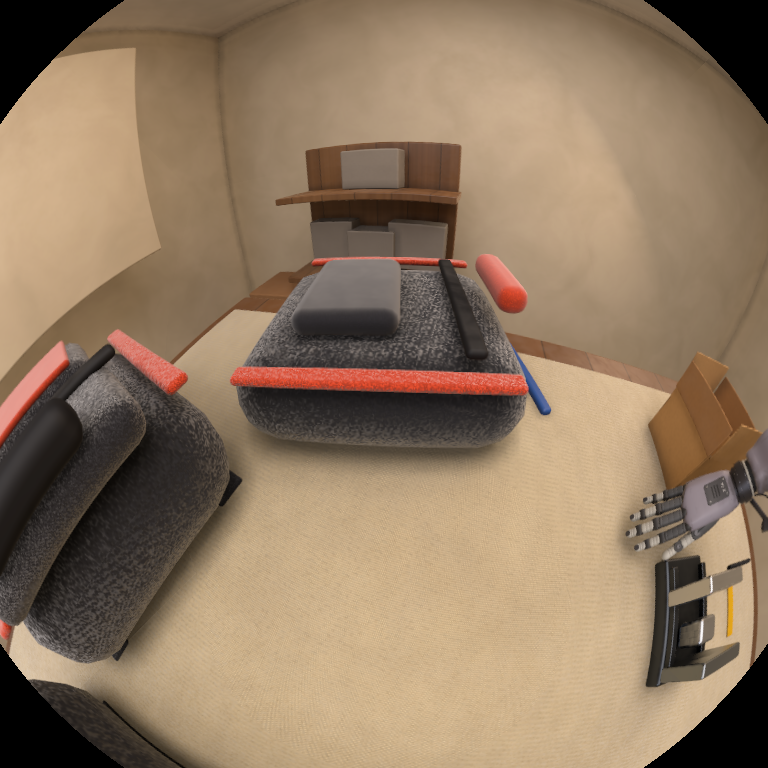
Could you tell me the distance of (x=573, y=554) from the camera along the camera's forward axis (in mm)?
282

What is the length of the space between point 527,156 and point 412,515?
174.2 centimetres

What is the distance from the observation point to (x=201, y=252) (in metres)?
1.60

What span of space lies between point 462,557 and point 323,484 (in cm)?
22.2

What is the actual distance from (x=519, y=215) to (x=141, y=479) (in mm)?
1849

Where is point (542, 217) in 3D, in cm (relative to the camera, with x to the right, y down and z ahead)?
(91.9, -96.6, 123.7)

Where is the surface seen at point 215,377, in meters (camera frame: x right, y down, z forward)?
(-0.385, -0.015, 0.559)

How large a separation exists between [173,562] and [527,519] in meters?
0.49

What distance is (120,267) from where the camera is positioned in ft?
2.46

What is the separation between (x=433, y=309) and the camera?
0.44 metres

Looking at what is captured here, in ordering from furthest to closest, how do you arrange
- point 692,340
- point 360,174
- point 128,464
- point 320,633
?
point 692,340 > point 360,174 > point 320,633 > point 128,464

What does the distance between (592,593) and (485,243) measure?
5.656 feet

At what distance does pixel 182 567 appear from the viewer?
10.57 inches

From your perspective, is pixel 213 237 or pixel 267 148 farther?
pixel 213 237

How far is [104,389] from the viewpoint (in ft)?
0.60

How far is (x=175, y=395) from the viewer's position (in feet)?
0.99

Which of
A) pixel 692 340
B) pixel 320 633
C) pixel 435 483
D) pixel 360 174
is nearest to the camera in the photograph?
pixel 320 633

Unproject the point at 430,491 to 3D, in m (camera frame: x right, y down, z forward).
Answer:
(0.067, 0.154, 0.378)

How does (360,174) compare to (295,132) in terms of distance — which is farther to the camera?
(295,132)

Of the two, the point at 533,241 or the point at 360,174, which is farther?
the point at 533,241

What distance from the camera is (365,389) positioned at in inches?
12.09

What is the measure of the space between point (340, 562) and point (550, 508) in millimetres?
311

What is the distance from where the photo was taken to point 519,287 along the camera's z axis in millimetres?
351
